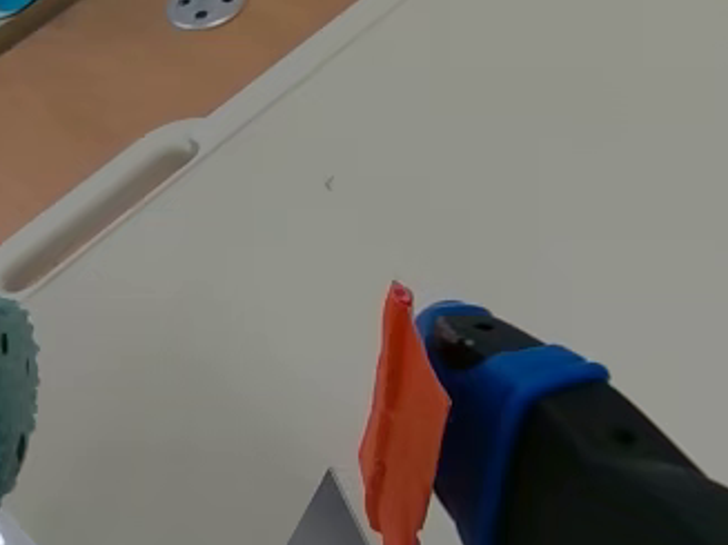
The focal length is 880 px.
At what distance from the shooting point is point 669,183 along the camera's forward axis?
0.341 meters

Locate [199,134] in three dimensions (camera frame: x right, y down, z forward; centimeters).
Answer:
(-7.4, -6.1, 38.7)

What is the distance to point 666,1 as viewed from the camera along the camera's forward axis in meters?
0.404

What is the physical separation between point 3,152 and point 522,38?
505mm

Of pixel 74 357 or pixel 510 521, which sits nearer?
pixel 510 521

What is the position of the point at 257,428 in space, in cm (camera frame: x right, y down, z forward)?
(-3.7, 5.4, 29.8)

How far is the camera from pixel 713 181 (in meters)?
0.339

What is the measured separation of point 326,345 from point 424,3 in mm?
195

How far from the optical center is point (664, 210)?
0.334m

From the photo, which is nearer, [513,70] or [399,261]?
[399,261]

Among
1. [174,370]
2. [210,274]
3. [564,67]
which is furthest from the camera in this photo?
[564,67]

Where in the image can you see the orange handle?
(399, 423)

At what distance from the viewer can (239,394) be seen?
0.307 metres

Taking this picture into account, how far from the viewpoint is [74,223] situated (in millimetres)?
374

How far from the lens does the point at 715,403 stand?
0.285m

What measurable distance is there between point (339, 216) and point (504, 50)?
0.116m

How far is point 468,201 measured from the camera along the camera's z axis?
34.8 cm

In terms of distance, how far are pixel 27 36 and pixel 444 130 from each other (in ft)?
1.995
